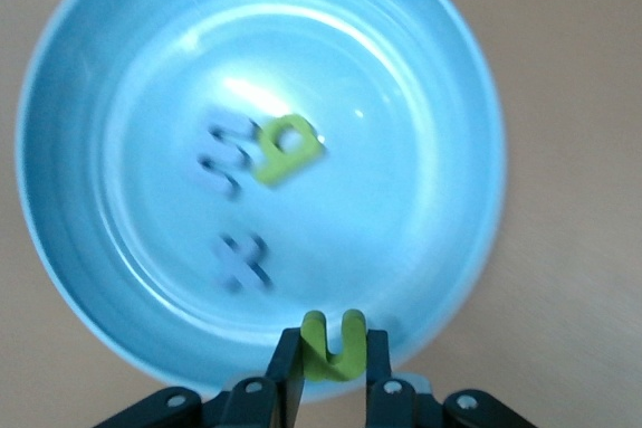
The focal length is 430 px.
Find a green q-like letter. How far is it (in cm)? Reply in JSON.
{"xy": [287, 149], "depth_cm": 19.3}
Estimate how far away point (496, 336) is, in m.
0.200
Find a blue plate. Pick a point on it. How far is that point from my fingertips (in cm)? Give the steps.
Where the fingertips would meet: pixel (333, 370), depth ≈ 16.4 cm
Blue plate: pixel (77, 268), depth ≈ 18.7 cm
Ahead = object depth - fingertip depth = 18.7 - 16.4 = 2.3 cm
Right of the fingertips ≈ -11.3 cm
Down from the fingertips ≈ -3.5 cm
Straight-line distance = √(ahead² + right² + down²) = √(2.3² + (-11.3)² + (-3.5)²) = 12.1 cm
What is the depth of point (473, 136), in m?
0.176
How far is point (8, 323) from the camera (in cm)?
21.0
